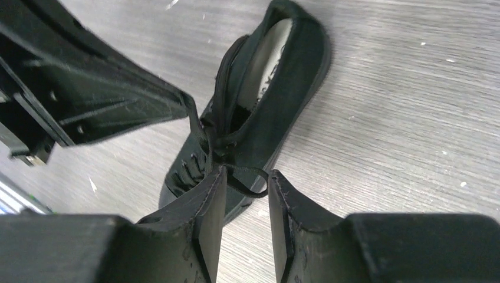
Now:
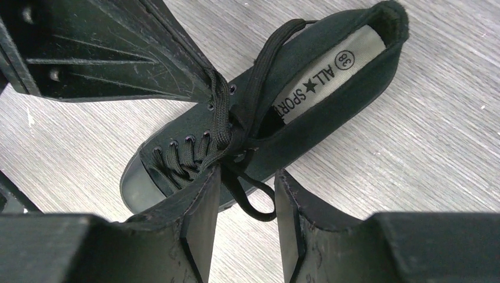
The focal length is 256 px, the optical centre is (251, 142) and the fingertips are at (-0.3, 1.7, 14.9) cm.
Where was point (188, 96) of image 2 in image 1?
[170, 116]
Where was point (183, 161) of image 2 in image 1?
[194, 175]
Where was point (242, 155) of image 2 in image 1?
[226, 151]
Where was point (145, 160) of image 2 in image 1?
[169, 184]
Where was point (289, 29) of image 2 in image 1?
[237, 46]
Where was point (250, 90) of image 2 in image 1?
[218, 100]
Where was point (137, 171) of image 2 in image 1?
[166, 195]
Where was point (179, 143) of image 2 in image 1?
[187, 162]
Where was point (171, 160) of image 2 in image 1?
[185, 176]
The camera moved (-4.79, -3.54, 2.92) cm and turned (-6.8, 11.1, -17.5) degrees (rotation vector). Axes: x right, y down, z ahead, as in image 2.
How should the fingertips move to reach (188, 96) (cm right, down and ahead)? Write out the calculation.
Same point in image 1: (170, 116)
Lens distortion: small
Corrected for the turn = (170, 116) rotated by (6.8, -11.1, 17.5) degrees = (127, 48)
Shift in x = 127 - 188 = -61 px
Pixels from centre = 127 - 251 = -124 px
Depth = (focal length * move right - pixels from centre * move ahead) / shift = (256 * (-4.79) - (-124) * 2.92) / (-61) = (-1226.24 - (-362.08)) / (-61) = -864.16 / (-61) = 14.2 cm
Right of the camera = (x - centre x) * depth / focal length = (188 - 251) * 14.2 / 256 = -3.5 cm
Down from the camera = (y - centre y) * depth / focal length = (96 - 142) * 14.2 / 256 = -2.6 cm
Offset = (right, down, depth) - fingertips = (-3.5, -2.6, 14.2) - (-0.3, 1.7, 14.9) = (-3.2, -4.3, -0.7) cm
Between the fingers? no
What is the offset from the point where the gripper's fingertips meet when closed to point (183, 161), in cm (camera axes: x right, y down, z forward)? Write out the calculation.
Same point in image 1: (194, 175)
Lens distortion: small
Corrected for the turn = (194, 175) rotated by (6.8, -11.1, 17.5) degrees = (137, 118)
Shift in x = 137 - 183 = -46 px
Pixels from centre = 137 - 251 = -114 px
Depth = (focal length * move right - pixels from centre * move ahead) / shift = (256 * (-4.79) - (-114) * 2.92) / (-46) = (-1226.24 - (-332.88)) / (-46) = -893.36 / (-46) = 19.4 cm
Right of the camera = (x - centre x) * depth / focal length = (183 - 251) * 19.4 / 256 = -5.2 cm
Down from the camera = (y - centre y) * depth / focal length = (161 - 142) * 19.4 / 256 = 1.4 cm
Offset = (right, down, depth) - fingertips = (-5.2, 1.4, 19.4) - (-0.3, 1.7, 14.9) = (-4.9, -0.3, 4.5) cm
Between the fingers? no
